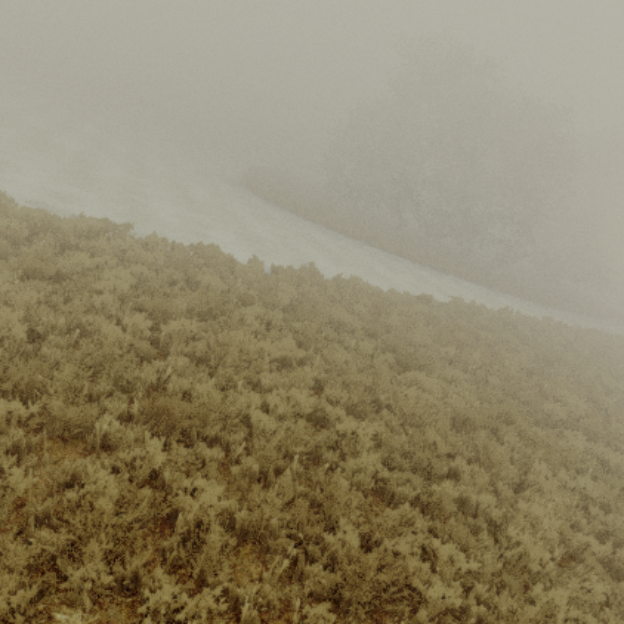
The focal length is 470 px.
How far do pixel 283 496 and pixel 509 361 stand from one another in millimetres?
11205

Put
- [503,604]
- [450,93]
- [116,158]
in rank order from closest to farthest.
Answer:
[503,604] < [116,158] < [450,93]

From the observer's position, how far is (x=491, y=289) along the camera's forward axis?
34623 millimetres

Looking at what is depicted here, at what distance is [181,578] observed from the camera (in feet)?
14.9

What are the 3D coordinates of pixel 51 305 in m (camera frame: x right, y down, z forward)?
(-4.42, -0.09, 8.35)

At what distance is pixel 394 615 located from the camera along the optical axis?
490cm

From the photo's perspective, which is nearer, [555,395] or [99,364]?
[99,364]

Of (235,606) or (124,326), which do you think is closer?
(235,606)

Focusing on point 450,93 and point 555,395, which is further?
point 450,93

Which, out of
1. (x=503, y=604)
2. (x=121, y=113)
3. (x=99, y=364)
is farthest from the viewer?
(x=121, y=113)

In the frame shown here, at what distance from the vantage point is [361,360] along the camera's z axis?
34.8 ft

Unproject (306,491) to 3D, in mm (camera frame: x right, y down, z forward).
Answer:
(-55, 2363, 6099)

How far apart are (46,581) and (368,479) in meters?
3.95

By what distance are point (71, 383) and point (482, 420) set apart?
7.37 meters

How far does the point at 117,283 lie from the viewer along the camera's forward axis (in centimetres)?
913

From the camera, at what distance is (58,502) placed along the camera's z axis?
16.0 ft

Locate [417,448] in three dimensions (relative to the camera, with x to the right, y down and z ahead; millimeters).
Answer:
(1711, 2206, 7406)

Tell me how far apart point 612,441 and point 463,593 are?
8578mm

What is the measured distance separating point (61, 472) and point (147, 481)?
2.98ft

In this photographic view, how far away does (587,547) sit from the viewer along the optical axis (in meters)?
6.78

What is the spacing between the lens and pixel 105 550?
14.5ft
